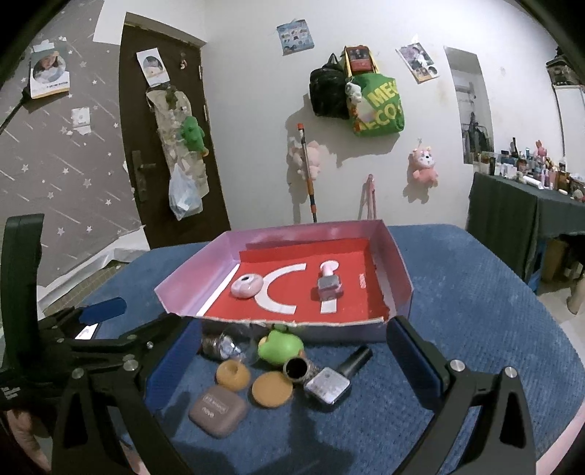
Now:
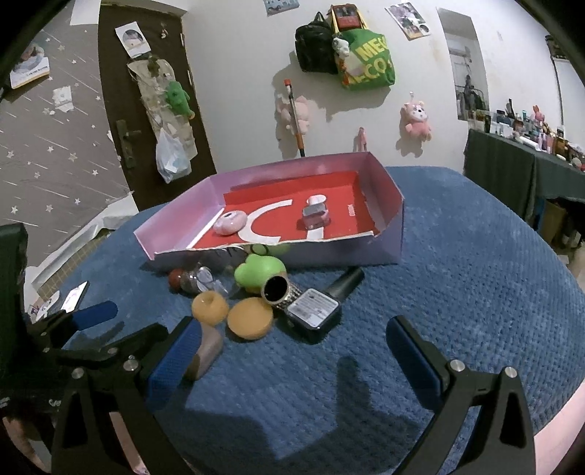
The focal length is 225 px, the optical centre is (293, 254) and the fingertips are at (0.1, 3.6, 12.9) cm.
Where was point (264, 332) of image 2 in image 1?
[284, 403]
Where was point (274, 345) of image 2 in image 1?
[292, 413]
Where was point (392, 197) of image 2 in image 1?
[402, 280]
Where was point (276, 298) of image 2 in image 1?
[297, 376]
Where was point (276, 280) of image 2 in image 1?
[297, 361]
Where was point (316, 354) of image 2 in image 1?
[328, 421]
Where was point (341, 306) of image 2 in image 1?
[351, 383]
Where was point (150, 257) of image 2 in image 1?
[168, 311]
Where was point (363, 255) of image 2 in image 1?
[372, 334]
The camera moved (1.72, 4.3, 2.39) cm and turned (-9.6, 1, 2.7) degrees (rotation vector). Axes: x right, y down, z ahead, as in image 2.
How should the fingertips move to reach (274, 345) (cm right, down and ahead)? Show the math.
In image 1: (292, 413)
Lens distortion: too large to triangulate
Estimated depth ≈ 16.2 cm
Right of the camera ≈ -1.4 cm
Down from the camera ≈ 7.0 cm
Offset = (right, down, depth) - fingertips = (-1.4, 7.0, 16.2) - (0.1, 3.6, 12.9) = (-1.5, 3.4, 3.3) cm
Between the fingers? no
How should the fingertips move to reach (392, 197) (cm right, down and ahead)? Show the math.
In image 1: (402, 280)
Lens distortion: too large to triangulate
Estimated depth ≈ 21.1 cm
Right of the camera ≈ 10.2 cm
Down from the camera ≈ -5.9 cm
Offset = (right, down, depth) - fingertips = (10.2, -5.9, 21.1) - (0.1, 3.6, 12.9) = (10.1, -9.5, 8.2) cm
Between the fingers? no
